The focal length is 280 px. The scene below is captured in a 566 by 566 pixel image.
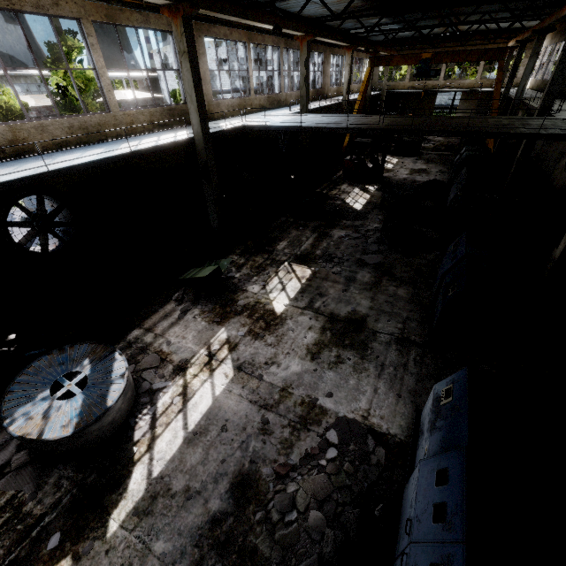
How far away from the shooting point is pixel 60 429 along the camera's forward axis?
495cm

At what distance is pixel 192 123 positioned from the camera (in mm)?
10875

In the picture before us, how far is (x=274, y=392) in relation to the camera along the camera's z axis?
6.45m

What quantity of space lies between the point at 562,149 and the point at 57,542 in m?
27.5

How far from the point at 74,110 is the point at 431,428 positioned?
32.7 metres

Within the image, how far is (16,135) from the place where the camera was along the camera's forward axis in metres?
8.49

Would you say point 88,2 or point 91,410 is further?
point 88,2

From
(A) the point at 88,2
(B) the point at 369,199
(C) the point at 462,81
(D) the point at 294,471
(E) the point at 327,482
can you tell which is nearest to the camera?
(E) the point at 327,482

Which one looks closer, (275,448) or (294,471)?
(294,471)

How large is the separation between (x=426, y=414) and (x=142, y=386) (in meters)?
6.14

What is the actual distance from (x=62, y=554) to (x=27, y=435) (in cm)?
190

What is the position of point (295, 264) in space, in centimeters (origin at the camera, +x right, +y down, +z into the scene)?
(49, -69, 1084)

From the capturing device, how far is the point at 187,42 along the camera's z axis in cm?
941

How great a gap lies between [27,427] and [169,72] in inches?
2622

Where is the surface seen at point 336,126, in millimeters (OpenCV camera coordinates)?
(2331, -6838, 12328)

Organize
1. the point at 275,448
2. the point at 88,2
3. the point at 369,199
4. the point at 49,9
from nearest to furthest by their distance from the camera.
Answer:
the point at 275,448 → the point at 49,9 → the point at 88,2 → the point at 369,199

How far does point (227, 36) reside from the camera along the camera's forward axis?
1483cm

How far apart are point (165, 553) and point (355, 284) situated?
7978mm

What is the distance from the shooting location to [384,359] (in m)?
7.09

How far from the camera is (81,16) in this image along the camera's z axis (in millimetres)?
9195

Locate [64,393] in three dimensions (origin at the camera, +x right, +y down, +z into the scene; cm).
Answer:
(-424, 213, 548)

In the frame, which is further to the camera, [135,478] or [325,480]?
[135,478]

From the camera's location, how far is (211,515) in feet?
15.3
